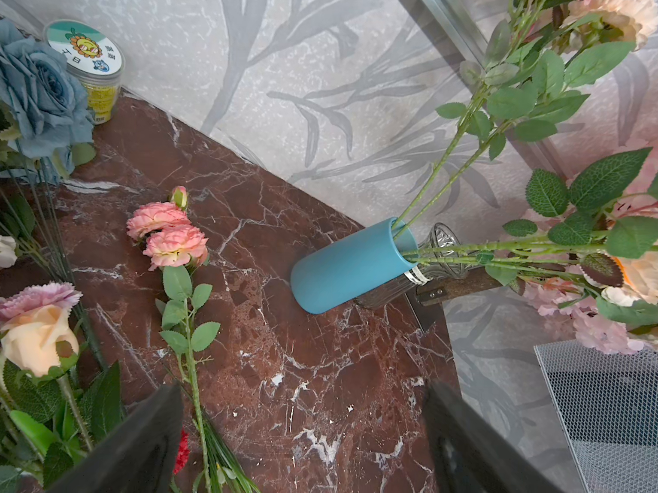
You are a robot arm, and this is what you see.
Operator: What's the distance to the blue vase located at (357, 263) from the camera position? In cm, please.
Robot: About 42.0cm.
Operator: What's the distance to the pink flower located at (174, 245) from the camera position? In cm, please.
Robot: About 35.0cm.
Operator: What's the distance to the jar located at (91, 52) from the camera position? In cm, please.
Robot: About 36.2cm.
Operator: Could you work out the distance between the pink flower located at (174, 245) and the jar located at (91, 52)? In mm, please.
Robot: Straight line: 253mm.
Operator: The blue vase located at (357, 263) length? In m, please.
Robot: It comes to about 0.217m.
